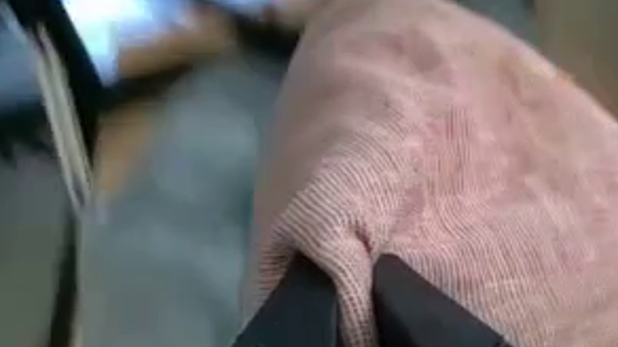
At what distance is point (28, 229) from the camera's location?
6.925 feet

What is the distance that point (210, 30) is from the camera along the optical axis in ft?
2.594

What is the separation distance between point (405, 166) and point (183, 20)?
0.755 metres

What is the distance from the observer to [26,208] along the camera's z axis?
2191mm

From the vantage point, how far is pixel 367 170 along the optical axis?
0.114m

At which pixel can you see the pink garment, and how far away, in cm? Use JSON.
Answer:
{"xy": [339, 261], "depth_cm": 9.7}

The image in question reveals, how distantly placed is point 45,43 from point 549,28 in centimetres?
48.2

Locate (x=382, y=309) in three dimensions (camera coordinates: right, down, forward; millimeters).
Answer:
(9, 17, 88)

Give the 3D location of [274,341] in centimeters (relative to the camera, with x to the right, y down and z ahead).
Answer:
(-0.4, 1.8, 7.6)

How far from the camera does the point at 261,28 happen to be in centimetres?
66.6

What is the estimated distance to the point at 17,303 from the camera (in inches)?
73.55

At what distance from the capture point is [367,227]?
0.348ft

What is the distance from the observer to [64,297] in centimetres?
54.8
